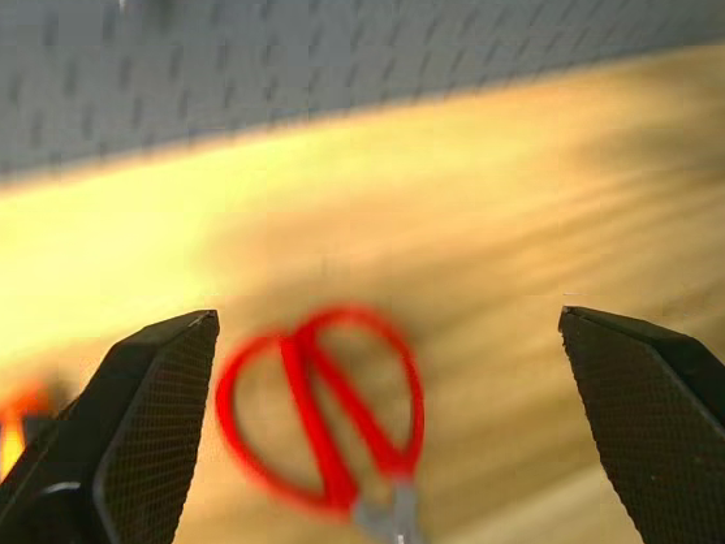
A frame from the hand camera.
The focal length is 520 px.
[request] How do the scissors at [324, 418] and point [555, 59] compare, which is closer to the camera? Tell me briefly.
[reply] Of the scissors at [324, 418] and point [555, 59], the shallower in depth is the scissors at [324, 418].
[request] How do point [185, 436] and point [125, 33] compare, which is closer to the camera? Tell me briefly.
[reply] Of point [185, 436] and point [125, 33], the shallower in depth is point [185, 436].
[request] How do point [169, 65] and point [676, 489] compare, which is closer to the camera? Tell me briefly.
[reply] Of point [169, 65] and point [676, 489], the shallower in depth is point [676, 489].
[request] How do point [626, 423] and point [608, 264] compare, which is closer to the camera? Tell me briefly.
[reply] Of point [626, 423] and point [608, 264], the shallower in depth is point [626, 423].
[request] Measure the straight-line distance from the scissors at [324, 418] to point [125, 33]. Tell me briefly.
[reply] The actual distance between the scissors at [324, 418] and point [125, 33] is close to 186 mm.
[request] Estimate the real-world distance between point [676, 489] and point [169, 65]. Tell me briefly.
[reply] The distance of point [676, 489] from point [169, 65] is about 251 mm.
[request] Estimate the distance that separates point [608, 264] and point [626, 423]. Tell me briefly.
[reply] Going straight from point [608, 264] to point [626, 423] covers 208 mm.
